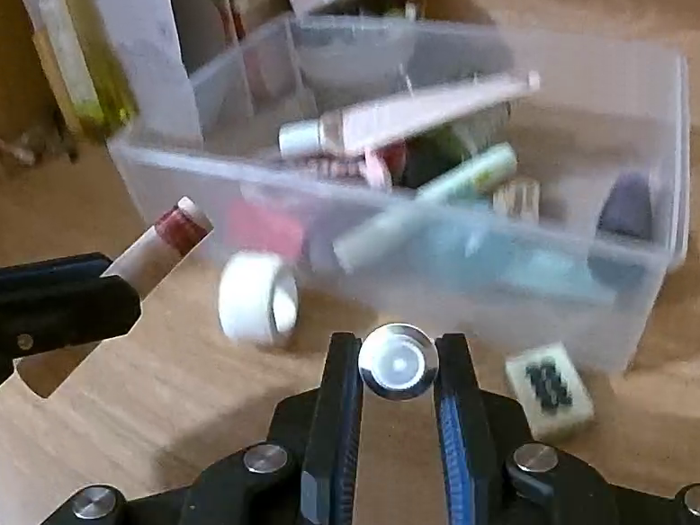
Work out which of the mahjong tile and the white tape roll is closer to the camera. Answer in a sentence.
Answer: I'd say the mahjong tile.
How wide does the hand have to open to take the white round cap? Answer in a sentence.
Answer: My estimate is 16 mm.
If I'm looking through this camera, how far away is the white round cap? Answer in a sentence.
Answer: Its depth is about 114 mm.
